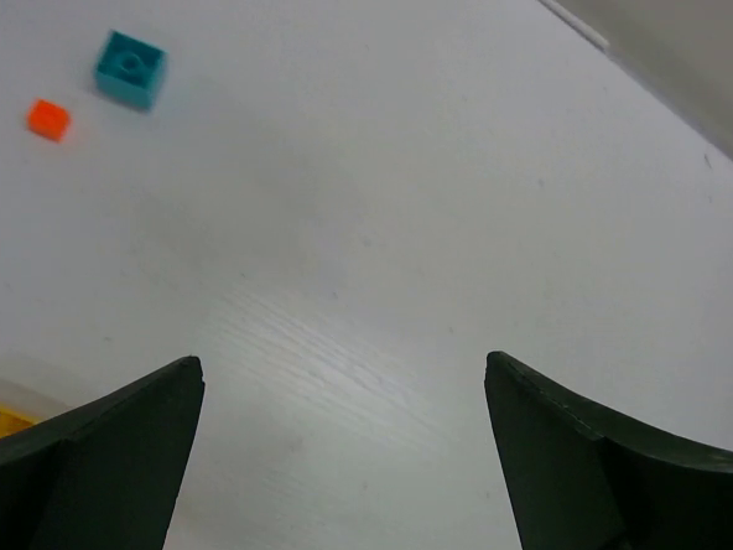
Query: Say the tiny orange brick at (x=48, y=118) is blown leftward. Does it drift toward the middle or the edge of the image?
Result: the edge
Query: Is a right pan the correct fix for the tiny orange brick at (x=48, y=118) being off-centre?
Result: no
